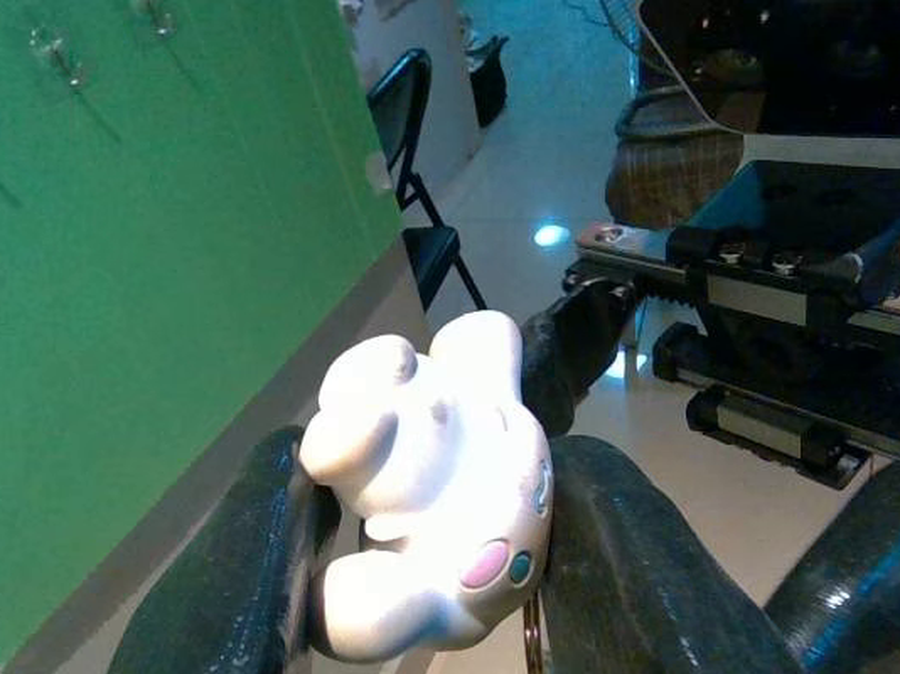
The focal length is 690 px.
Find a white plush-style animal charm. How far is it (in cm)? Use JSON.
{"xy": [427, 445], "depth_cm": 8.3}
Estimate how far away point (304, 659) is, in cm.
7.4
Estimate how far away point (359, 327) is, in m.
0.819
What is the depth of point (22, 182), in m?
0.436
